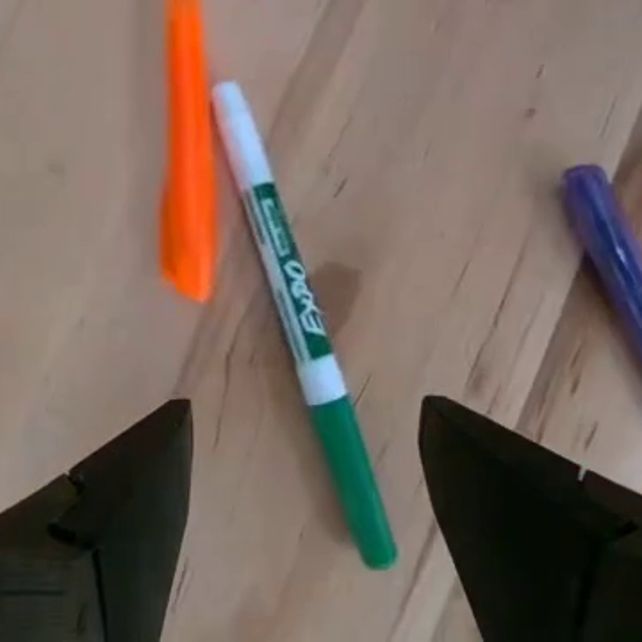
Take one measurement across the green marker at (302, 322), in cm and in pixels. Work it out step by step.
Actual span ≈ 13.9 cm
Edge pixels: (225, 83), (382, 570)
Apparent span = √((382 - 225)² + (570 - 83)²) = 512 px
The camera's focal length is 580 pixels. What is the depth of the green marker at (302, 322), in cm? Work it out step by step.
Distance = focal length × actual span / apparent span = 580 × 13.9 / 512 = 15.7 cm
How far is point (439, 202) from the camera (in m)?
0.167
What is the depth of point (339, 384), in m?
0.154
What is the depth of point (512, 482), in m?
0.074
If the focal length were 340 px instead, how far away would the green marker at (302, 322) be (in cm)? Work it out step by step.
Distance = focal length × actual span / apparent span = 340 × 13.9 / 512 = 9.2 cm
